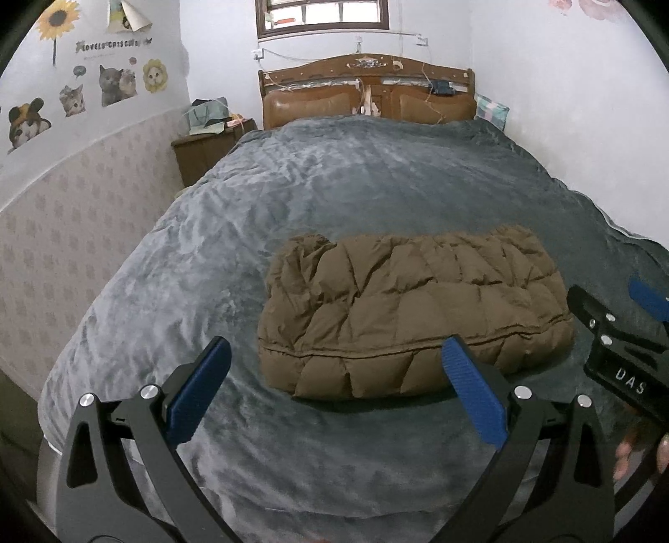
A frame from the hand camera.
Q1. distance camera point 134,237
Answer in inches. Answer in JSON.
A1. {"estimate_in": 51.4}

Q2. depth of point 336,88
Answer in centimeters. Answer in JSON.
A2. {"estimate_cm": 163.4}

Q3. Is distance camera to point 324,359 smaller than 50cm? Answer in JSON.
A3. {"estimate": true}

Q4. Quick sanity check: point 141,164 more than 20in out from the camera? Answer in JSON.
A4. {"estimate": true}

